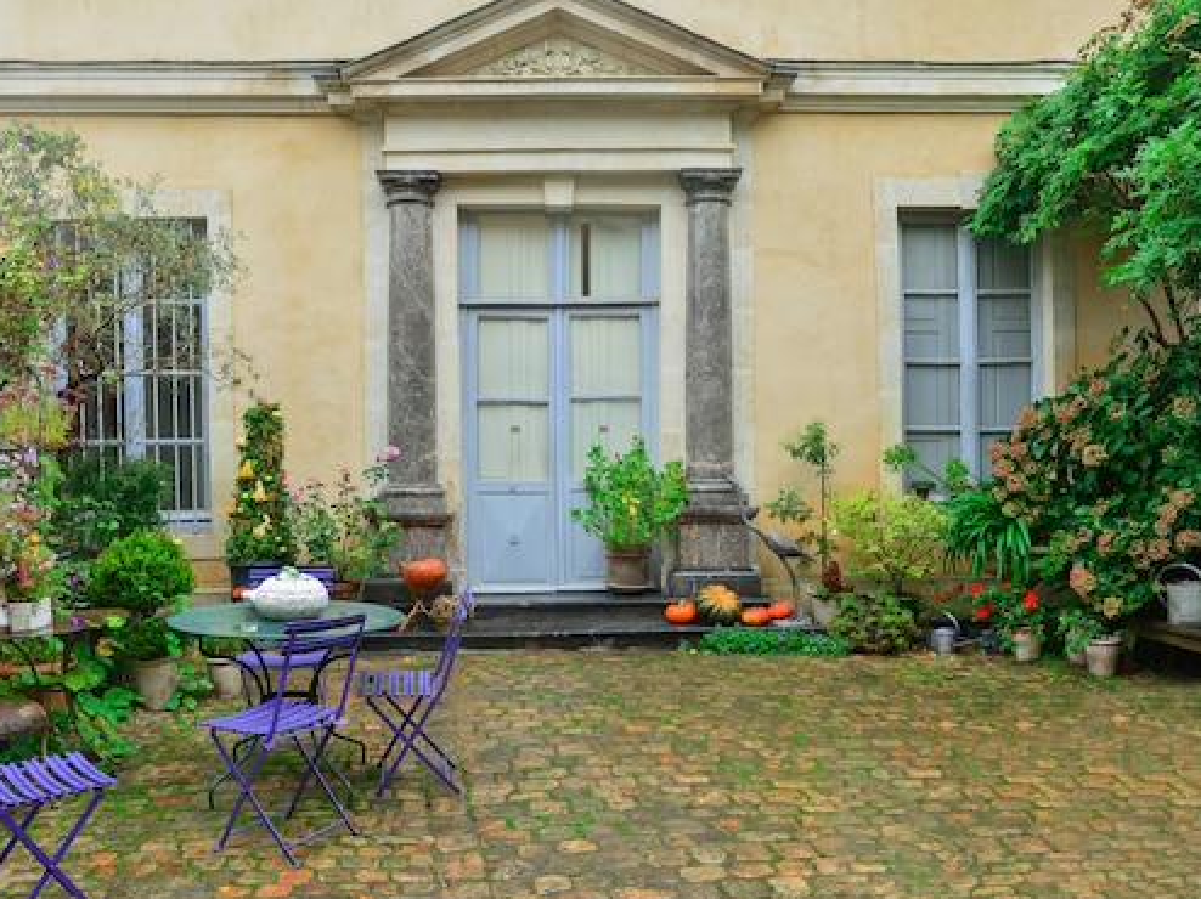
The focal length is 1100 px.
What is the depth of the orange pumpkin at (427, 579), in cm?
758.0
